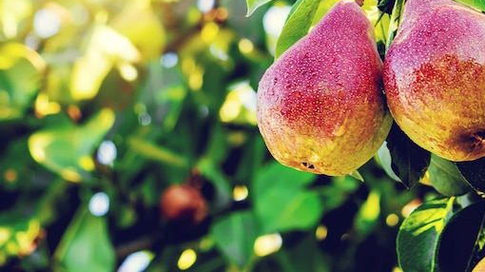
I'd like the distance from the camera to the surface at (x=200, y=30).
=> 127.8 cm.
Depth estimate for the pear near (x=325, y=97), please.
=> 49.1 cm.
camera to the dark red fruit in background near (x=184, y=204) distance pls
=> 109.6 cm.
Let me know the depth of the surface at (x=444, y=101).
=> 46.8 cm.
